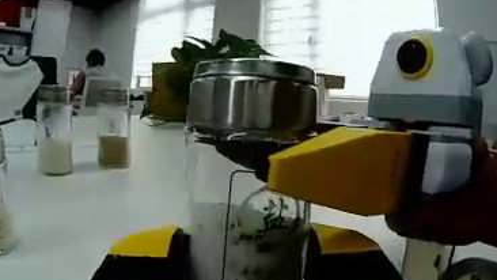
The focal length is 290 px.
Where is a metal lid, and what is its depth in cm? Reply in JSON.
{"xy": [245, 67], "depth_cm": 9.0}
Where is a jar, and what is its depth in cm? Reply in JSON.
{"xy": [54, 98], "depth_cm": 31.0}
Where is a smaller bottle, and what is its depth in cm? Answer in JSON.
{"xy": [112, 114], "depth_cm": 38.9}
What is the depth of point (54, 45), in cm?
412.3
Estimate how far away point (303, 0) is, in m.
2.569
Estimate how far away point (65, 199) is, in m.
0.250
